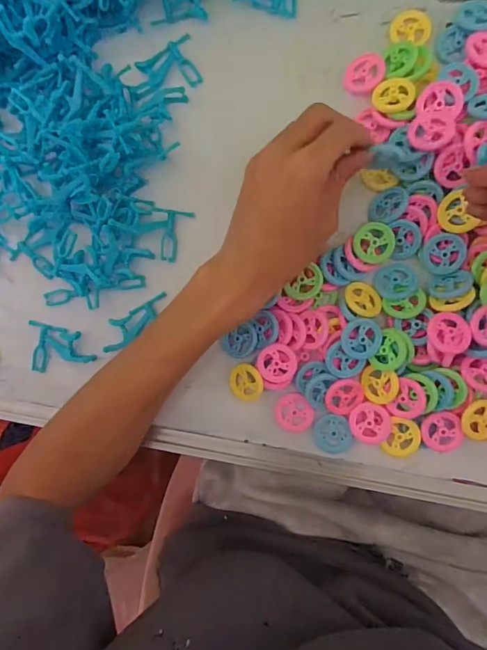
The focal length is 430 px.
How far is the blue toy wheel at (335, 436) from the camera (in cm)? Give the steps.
Edges: (312, 435), (352, 435)
True size ≈ 3.0 cm
Size in the image = 352 - 312 = 40 px
Depth = focal length × true size / size in the image = 430 × 3.0 / 40 = 32.2 cm
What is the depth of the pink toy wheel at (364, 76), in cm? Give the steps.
Edges: (343, 75), (385, 74)
True size ≈ 3.1 cm
Size in the image = √((385 - 343)² + (75 - 74)²) = 42 px
Depth = focal length × true size / size in the image = 430 × 3.1 / 42 = 31.7 cm
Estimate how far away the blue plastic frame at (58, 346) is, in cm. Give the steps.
Edges: (31, 357), (97, 357)
True size ≈ 5.4 cm
Size in the image = 97 - 31 = 66 px
Depth = focal length × true size / size in the image = 430 × 5.4 / 66 = 35.2 cm
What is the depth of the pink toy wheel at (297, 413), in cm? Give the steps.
Edges: (274, 413), (314, 413)
True size ≈ 3.1 cm
Size in the image = 314 - 274 = 40 px
Depth = focal length × true size / size in the image = 430 × 3.1 / 40 = 33.3 cm
